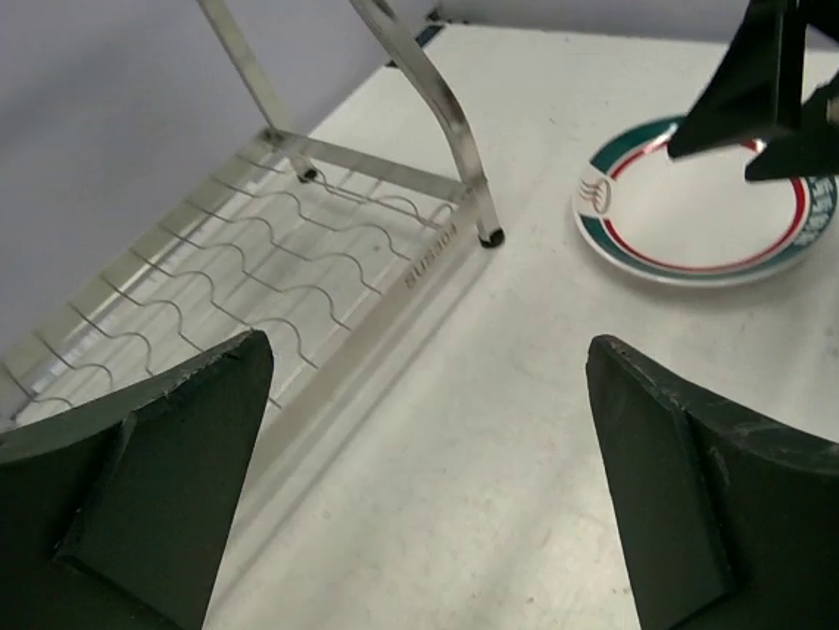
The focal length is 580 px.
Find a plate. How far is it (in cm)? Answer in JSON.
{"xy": [671, 221], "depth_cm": 48.1}
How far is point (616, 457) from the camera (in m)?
0.12
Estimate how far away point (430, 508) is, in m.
0.39
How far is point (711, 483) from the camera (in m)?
0.08
